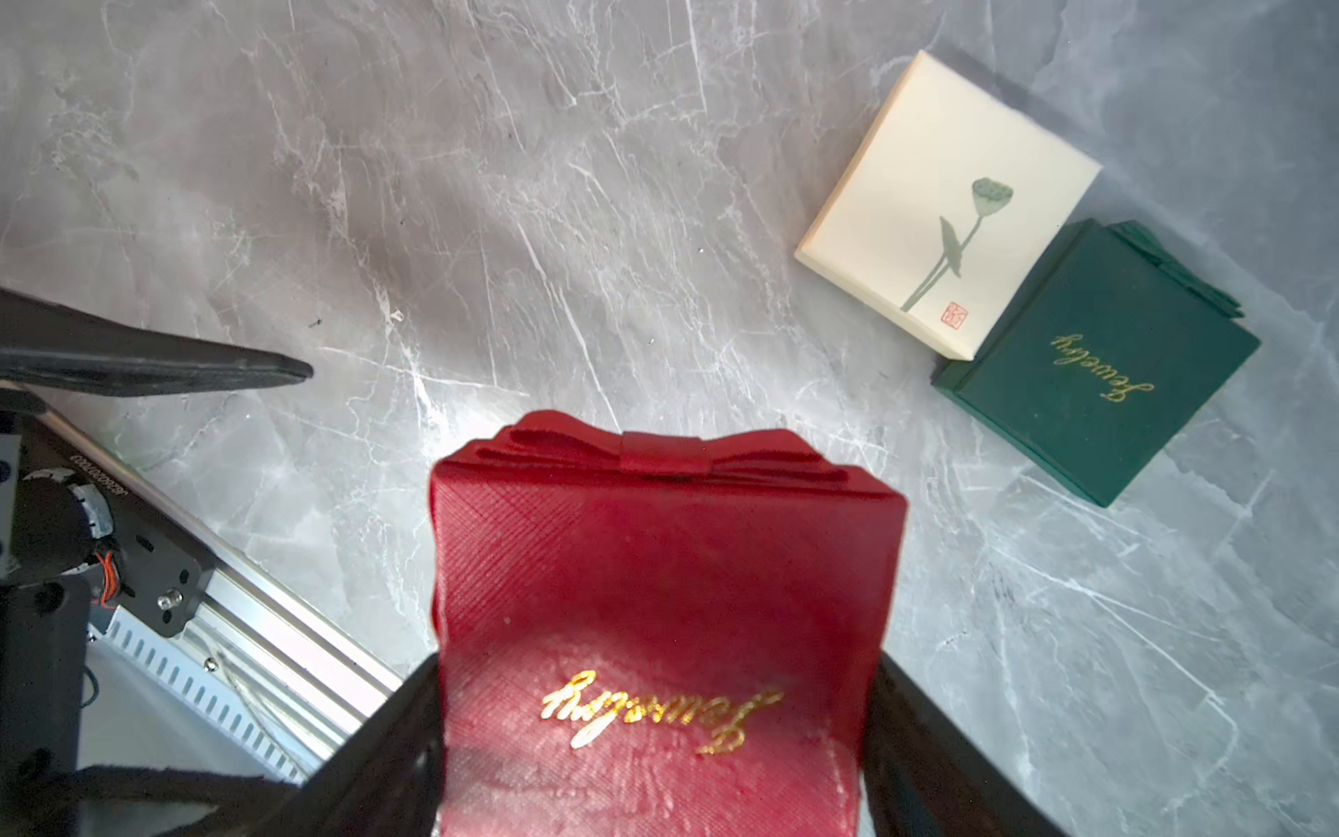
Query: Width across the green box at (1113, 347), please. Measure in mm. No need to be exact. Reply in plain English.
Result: For the green box at (1113, 347), the width is 87 mm.
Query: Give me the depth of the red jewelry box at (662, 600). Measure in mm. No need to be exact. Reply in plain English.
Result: The red jewelry box at (662, 600) has a depth from the camera of 82 mm.
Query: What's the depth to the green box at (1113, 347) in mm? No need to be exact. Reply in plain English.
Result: The z-distance from the camera to the green box at (1113, 347) is 200 mm.
